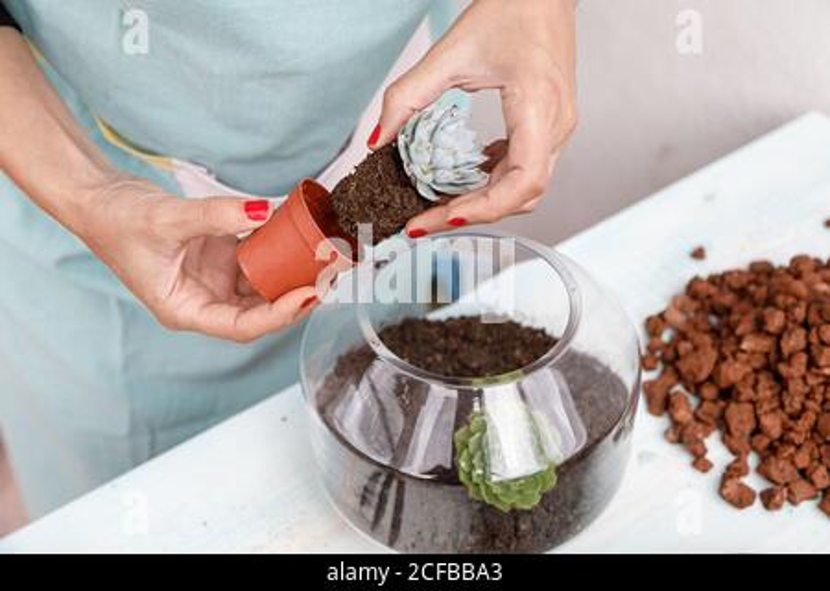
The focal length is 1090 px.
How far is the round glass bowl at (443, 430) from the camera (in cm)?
74.3
